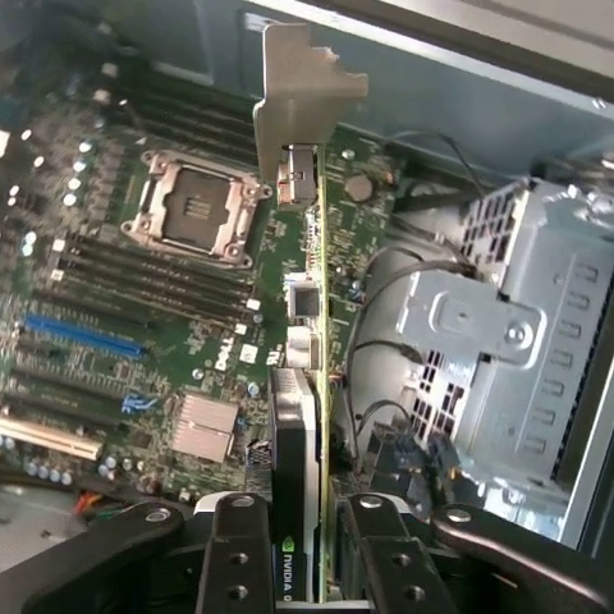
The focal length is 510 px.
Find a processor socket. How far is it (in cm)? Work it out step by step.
Location: (196, 210)
Endpoints: (142, 194), (250, 224)
Apparent span = √((250 − 142)² + (224 − 194)²) = 112 px
Physical span ≈ 8.4 cm
Depth = focal length × physical span ÷ apparent span = 510 × 8.4 ÷ 112 = 38.2 cm
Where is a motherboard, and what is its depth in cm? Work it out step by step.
Location: (137, 248)
Endpoints: (103, 478), (211, 90)
Apparent span = √((211 − 103)² + (478 − 90)²) = 403 px
Physical span ≈ 30.6 cm
Depth = focal length × physical span ÷ apparent span = 510 × 30.6 ÷ 403 = 38.7 cm
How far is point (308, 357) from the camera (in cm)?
15.1
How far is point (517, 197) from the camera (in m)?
0.32
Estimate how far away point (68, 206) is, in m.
0.38
